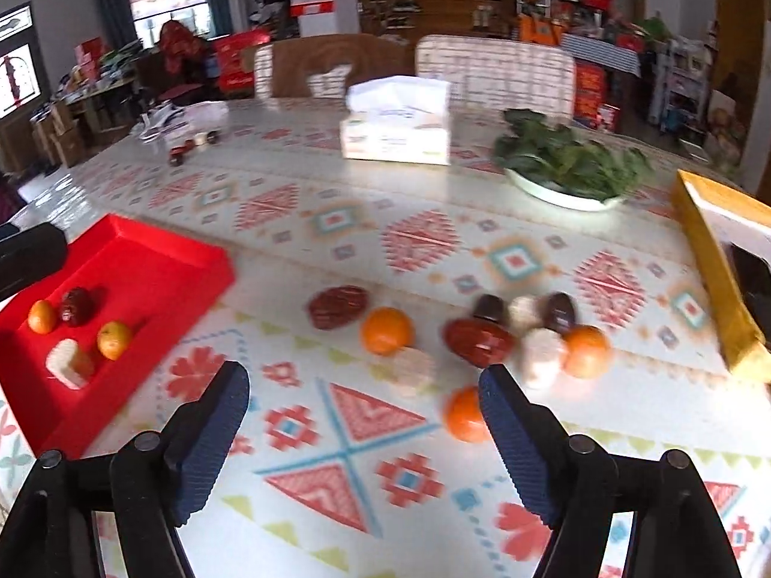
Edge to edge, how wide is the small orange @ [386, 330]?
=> Somewhere near 0.034 m.
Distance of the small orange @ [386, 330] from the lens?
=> It's roughly 0.232 m from the lens.
